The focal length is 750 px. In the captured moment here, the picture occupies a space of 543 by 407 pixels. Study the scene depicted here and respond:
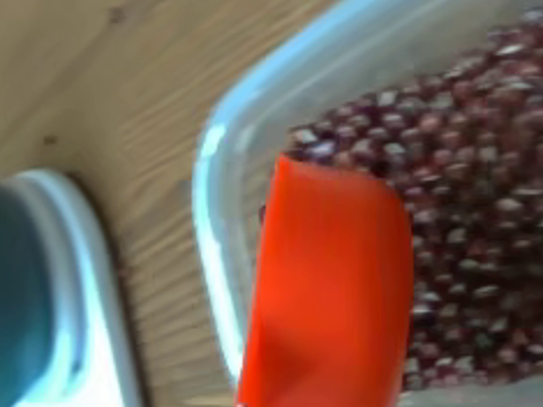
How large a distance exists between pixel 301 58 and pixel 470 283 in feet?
0.247

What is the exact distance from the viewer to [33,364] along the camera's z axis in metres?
0.408

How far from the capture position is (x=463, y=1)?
0.594 feet

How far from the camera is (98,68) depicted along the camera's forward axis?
437mm

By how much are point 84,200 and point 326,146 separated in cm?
23.7

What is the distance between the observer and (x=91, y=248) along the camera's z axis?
42.0 cm

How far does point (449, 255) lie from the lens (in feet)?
0.669

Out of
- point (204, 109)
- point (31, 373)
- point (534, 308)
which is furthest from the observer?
point (31, 373)

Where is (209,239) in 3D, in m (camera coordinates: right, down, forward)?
(-0.020, 0.012, 0.240)

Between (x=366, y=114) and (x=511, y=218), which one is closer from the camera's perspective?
(x=511, y=218)

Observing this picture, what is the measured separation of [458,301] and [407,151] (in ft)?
0.147

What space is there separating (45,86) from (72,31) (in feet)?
0.172

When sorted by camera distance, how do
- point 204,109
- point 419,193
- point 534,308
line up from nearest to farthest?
point 534,308 → point 419,193 → point 204,109

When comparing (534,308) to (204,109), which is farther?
(204,109)

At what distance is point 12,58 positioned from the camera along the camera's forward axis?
0.530m

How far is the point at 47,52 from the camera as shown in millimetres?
487

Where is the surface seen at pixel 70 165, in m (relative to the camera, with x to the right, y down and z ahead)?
(-0.127, -0.024, 0.473)

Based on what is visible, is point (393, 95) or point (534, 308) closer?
point (534, 308)

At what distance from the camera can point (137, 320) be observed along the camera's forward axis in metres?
0.424

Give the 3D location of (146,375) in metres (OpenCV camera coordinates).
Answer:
(-0.071, 0.098, 0.422)

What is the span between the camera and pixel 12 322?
0.387 metres

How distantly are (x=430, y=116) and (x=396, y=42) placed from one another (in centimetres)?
2.5
